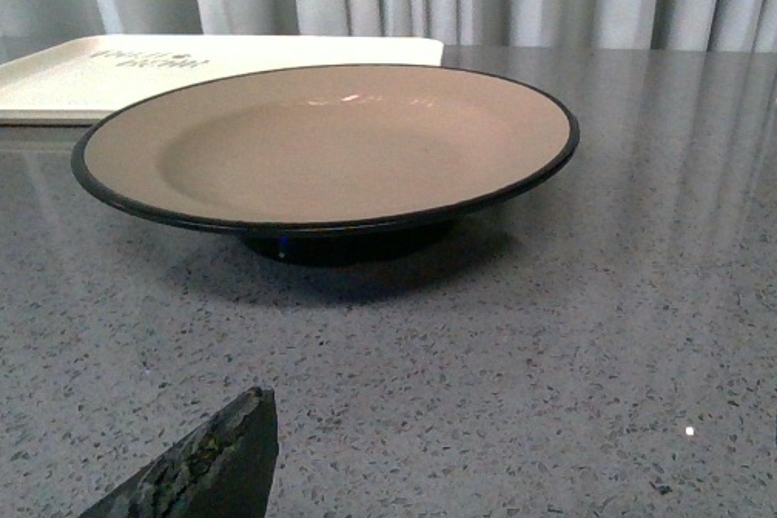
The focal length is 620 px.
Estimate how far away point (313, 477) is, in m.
0.166
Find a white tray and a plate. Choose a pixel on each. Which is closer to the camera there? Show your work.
White tray: at (79, 80), depth ~ 54.2 cm
Plate: at (335, 150), depth ~ 34.1 cm
Comparison: 34.1 < 54.2
Answer: plate
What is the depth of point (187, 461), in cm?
7.9
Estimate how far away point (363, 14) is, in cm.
67.8
